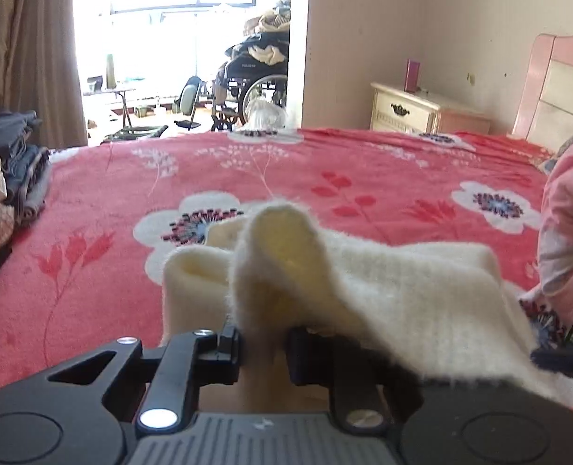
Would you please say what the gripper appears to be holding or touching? It appears to be holding or touching a soft, cream-colored piece of fabric.
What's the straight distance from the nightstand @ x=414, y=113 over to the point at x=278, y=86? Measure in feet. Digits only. 3.2
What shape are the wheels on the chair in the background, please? The wheels are round.
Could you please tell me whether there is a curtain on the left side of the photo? Yes, there is.
